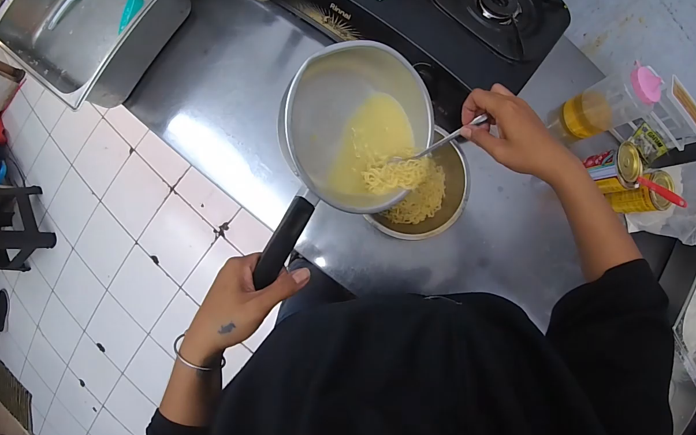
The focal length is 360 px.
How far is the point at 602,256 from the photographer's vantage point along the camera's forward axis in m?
0.303

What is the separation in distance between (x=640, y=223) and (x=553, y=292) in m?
0.258

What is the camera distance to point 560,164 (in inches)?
12.61

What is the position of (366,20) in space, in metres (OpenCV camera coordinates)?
(0.028, -0.307, 0.491)

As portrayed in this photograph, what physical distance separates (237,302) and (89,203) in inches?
64.61

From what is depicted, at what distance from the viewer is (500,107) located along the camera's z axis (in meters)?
0.341

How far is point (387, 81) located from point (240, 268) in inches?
11.38

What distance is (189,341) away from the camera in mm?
296

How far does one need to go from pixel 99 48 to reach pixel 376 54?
65.1 cm

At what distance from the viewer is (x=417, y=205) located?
53.4 centimetres

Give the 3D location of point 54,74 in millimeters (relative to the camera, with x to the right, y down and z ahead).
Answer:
(-672, -337, 552)

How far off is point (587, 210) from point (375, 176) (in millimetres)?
252

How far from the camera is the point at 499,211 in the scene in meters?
0.575

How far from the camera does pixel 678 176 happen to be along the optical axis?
18.56 inches

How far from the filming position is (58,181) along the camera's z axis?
1430 millimetres

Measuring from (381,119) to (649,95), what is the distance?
1.397ft

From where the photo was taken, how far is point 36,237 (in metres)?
1.342

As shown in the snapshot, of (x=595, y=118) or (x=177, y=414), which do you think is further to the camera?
(x=595, y=118)

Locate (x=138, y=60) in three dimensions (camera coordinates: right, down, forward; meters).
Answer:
(-0.371, -0.284, 0.506)
